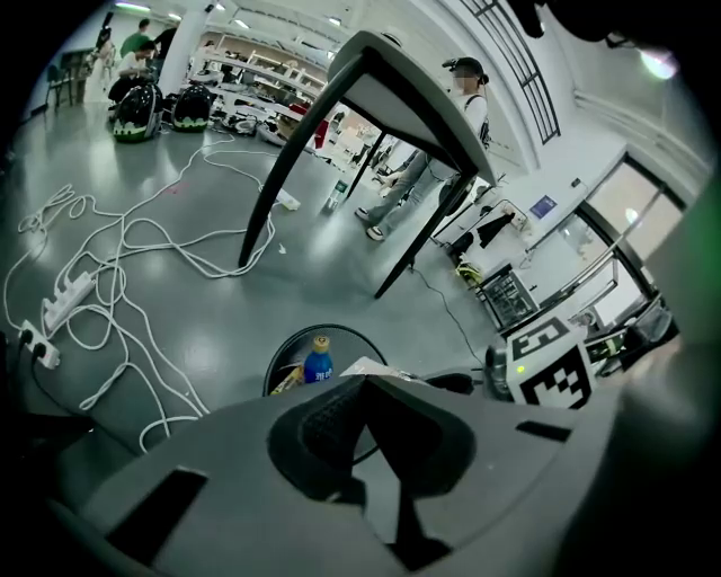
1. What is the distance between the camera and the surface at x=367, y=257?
43.0 inches
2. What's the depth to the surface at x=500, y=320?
97.1 inches
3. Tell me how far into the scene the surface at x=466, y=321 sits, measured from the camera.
62.4 inches
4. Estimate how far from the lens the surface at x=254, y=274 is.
21.3 inches
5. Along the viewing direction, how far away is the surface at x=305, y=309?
23.4 inches
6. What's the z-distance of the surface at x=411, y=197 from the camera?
45.4 inches
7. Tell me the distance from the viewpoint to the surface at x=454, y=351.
42.5 inches
